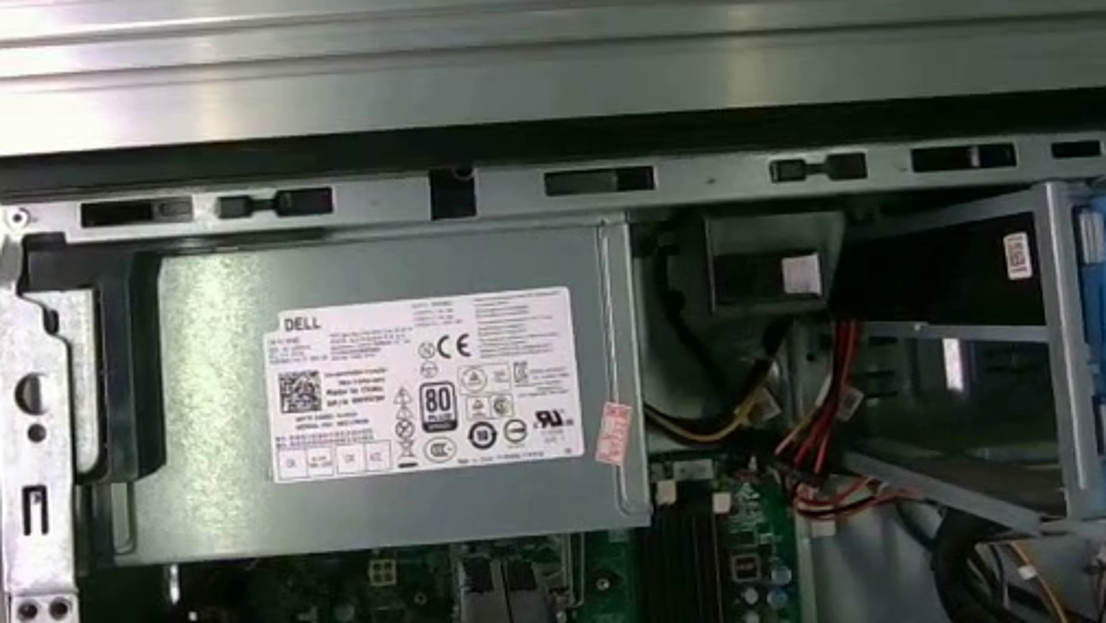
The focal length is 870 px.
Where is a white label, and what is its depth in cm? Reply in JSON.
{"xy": [444, 381], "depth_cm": 21.6}
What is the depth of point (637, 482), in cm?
21.5
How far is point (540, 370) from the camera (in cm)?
21.6
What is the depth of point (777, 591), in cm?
34.7
